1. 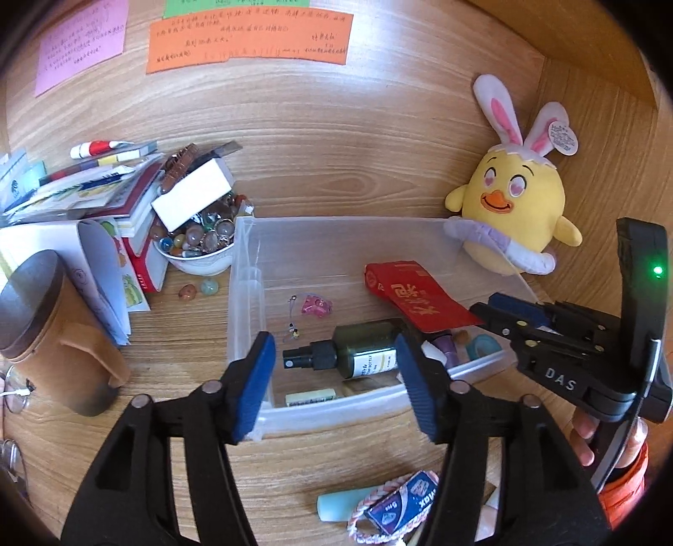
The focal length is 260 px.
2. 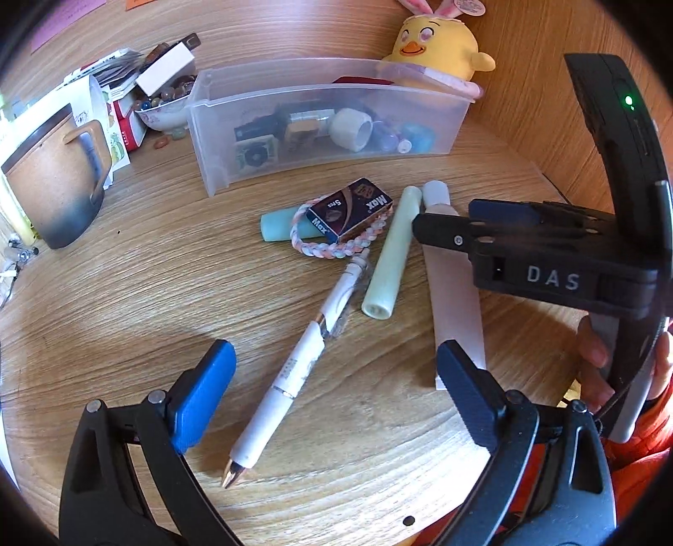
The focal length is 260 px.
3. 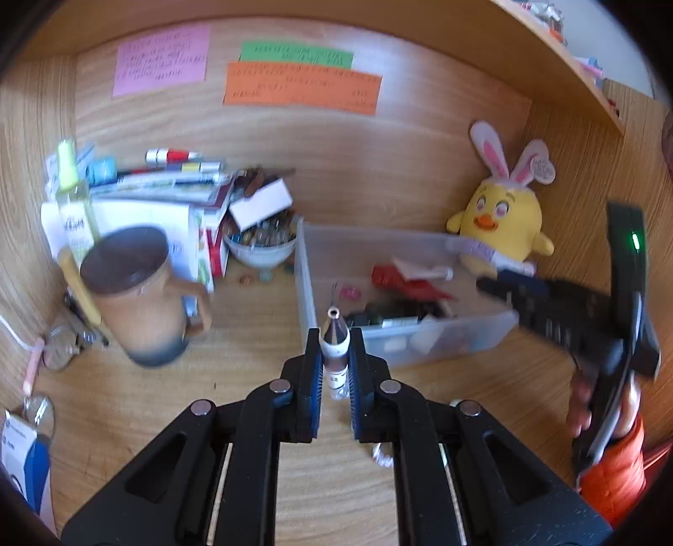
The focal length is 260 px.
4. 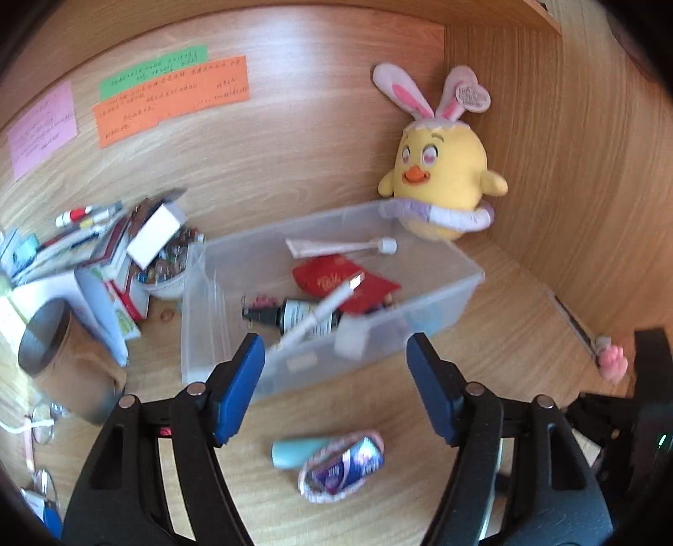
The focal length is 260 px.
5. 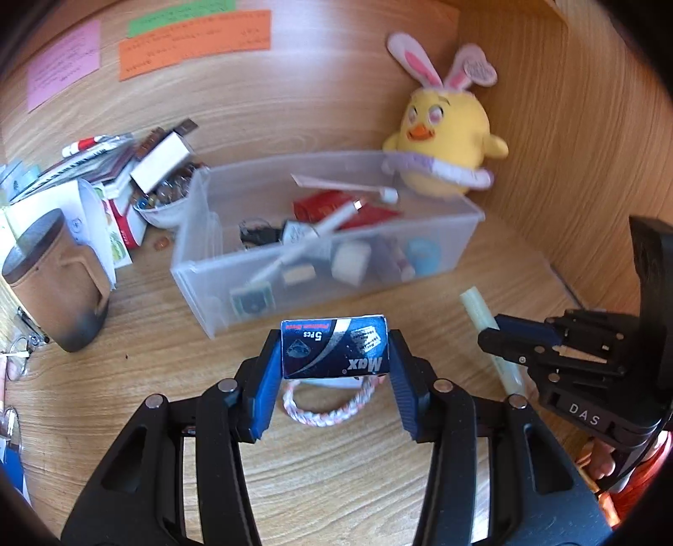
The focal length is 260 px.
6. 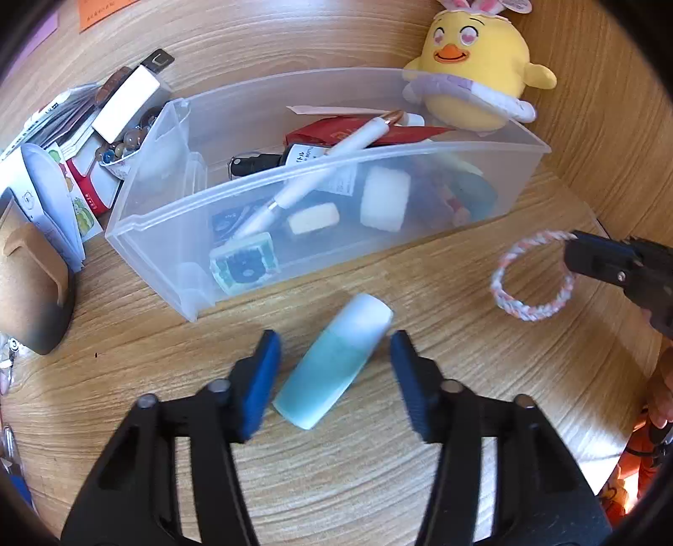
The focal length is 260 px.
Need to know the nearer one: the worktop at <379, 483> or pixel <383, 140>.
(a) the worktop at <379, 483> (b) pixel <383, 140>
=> (a)
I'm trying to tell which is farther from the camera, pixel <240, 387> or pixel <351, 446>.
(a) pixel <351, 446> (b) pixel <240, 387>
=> (a)
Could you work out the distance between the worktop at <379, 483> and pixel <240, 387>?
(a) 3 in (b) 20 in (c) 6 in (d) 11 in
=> (a)
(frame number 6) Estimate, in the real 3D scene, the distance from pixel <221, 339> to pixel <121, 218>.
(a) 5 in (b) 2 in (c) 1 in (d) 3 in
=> (d)
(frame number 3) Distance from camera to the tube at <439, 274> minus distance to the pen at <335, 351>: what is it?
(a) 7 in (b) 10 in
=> (b)
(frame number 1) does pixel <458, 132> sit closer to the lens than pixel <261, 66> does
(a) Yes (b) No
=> (b)
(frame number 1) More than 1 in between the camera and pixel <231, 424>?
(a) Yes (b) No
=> (a)
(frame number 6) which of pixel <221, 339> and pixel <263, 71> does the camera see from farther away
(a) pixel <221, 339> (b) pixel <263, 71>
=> (b)
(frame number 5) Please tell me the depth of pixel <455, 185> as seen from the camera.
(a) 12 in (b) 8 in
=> (a)
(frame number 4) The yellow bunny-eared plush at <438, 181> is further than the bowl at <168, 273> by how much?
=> 2 in
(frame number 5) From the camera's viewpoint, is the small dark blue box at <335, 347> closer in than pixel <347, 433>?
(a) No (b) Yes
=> (b)
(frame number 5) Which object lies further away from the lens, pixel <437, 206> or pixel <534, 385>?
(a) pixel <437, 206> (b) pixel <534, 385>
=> (a)
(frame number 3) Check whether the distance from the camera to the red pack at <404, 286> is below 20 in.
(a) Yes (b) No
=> (a)
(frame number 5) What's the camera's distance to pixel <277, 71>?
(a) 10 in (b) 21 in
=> (a)
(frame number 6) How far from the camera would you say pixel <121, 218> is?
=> 3 in
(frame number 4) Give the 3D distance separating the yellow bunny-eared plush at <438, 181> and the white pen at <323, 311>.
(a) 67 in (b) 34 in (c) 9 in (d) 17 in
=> (c)
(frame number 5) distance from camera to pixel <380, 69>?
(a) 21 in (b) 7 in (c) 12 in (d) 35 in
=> (c)
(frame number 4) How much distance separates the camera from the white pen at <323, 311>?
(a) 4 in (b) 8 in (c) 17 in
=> (b)
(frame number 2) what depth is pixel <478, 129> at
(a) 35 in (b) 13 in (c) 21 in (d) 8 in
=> (b)
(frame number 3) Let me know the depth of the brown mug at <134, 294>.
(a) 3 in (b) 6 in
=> (b)
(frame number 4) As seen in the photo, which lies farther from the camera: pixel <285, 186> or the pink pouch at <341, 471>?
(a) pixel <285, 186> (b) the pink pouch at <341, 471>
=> (a)
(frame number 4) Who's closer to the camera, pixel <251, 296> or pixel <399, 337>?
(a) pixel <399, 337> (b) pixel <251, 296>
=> (a)
